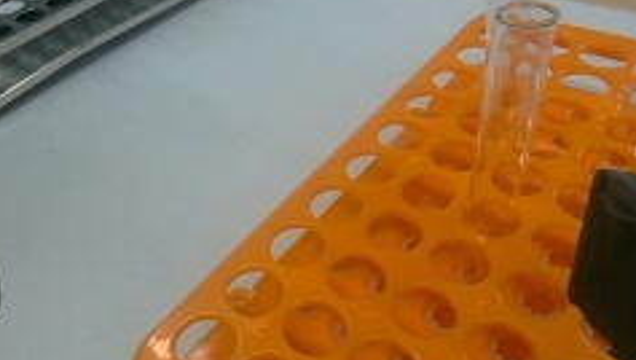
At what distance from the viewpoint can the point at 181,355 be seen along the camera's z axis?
183 mm

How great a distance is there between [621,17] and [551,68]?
16.1 centimetres

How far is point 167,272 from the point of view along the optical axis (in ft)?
0.806

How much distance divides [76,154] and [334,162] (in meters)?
0.165

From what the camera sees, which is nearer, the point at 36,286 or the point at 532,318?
the point at 532,318

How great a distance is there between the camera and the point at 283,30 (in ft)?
1.300

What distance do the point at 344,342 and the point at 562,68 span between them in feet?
0.535

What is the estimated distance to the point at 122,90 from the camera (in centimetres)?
35.3

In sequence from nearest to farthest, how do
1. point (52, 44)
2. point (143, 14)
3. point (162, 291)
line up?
point (162, 291), point (52, 44), point (143, 14)

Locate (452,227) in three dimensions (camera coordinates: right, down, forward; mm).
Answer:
(42, 15, 194)

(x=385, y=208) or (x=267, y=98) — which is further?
(x=267, y=98)

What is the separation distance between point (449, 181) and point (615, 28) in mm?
231

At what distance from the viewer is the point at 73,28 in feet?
1.185

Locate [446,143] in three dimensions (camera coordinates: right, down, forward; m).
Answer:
(0.047, -0.013, 0.227)

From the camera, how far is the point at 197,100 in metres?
0.341

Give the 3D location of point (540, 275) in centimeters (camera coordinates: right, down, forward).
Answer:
(6.4, 2.8, 18.0)

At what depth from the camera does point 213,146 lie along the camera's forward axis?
12.17 inches

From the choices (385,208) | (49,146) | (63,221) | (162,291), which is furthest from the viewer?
(49,146)

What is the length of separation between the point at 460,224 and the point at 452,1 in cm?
26.3

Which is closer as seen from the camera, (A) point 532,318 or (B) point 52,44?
(A) point 532,318

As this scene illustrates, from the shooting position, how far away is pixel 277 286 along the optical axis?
0.180 metres

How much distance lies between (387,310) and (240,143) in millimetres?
162

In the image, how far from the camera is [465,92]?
0.822 feet
